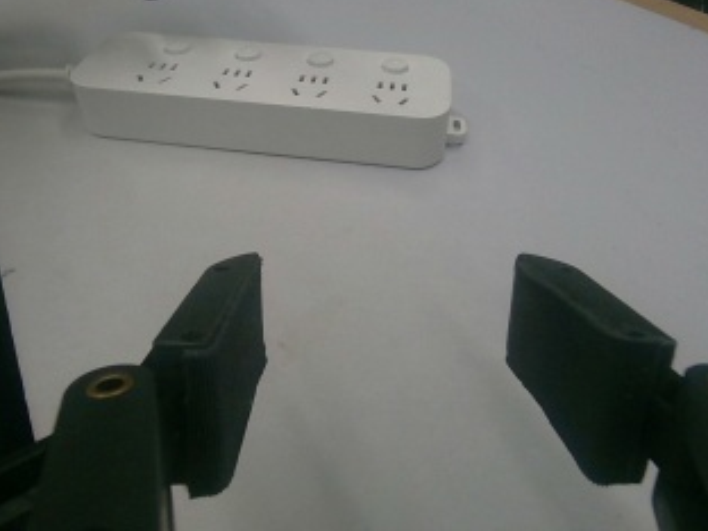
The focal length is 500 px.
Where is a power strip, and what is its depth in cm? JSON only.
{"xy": [334, 105], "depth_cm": 24.5}
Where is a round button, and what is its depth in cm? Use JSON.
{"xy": [395, 66], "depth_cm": 27.1}
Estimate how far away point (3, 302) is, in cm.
20.1
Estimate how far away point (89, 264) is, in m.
0.211
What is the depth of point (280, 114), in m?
0.248
